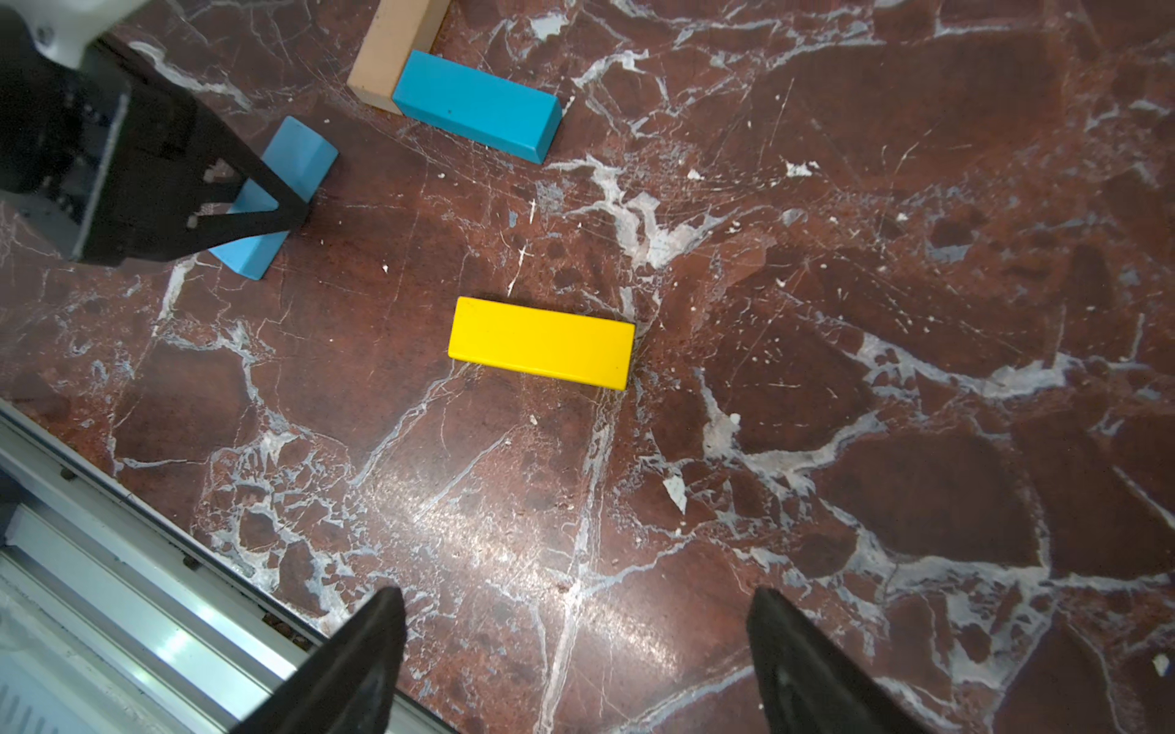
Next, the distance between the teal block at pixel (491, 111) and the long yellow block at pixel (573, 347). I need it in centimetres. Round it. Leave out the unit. 13
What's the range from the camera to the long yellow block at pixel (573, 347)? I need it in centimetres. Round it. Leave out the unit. 20
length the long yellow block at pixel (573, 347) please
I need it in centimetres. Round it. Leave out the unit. 9
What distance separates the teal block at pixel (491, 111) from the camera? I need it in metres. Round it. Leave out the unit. 0.22
